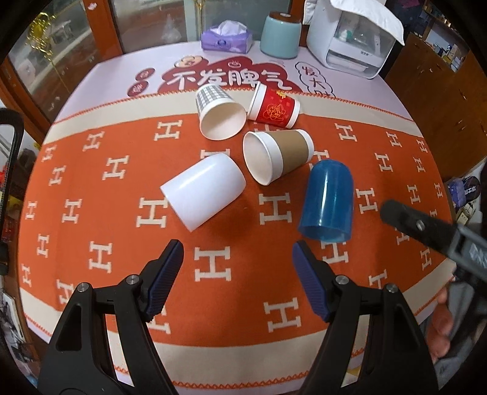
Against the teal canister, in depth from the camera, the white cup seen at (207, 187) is closer.
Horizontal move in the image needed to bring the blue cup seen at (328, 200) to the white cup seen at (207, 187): left.
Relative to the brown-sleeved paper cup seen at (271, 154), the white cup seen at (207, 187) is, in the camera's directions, 7.5 centimeters left, 4.0 centimeters down and 0.7 centimeters back.
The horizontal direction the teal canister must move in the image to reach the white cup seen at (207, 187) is left.
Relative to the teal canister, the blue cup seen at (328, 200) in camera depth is closer.
